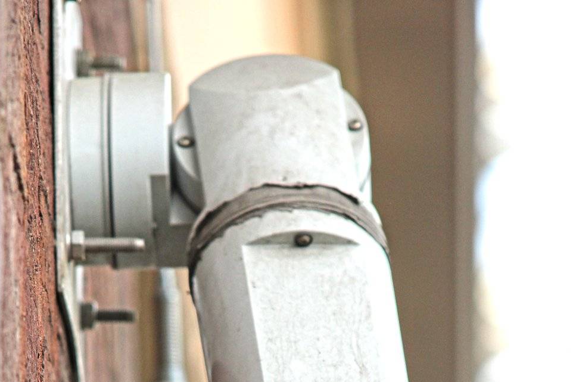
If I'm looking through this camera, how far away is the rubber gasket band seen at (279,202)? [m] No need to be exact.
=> roughly 1.4m
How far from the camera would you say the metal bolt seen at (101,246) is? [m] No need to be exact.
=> roughly 1.4m
